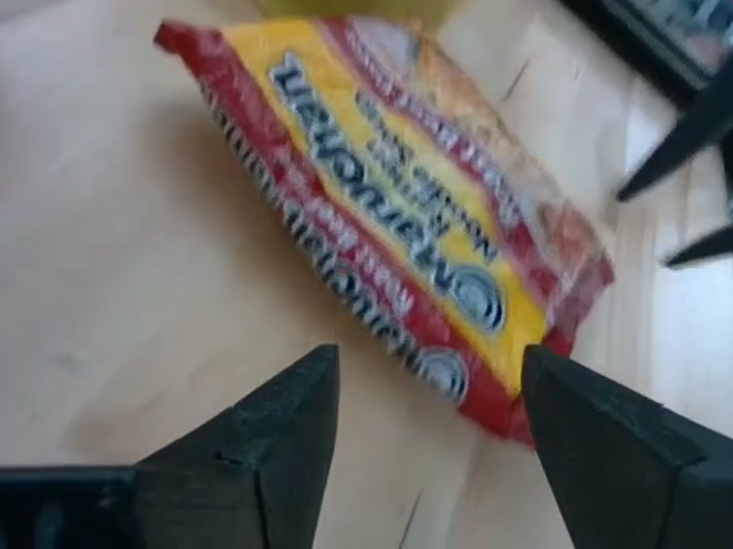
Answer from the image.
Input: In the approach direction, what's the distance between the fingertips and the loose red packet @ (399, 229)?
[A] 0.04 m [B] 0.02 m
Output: [A]
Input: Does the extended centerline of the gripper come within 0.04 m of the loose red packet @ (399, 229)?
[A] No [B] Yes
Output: [B]
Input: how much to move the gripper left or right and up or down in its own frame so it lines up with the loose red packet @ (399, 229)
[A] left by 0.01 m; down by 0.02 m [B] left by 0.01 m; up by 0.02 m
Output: [B]
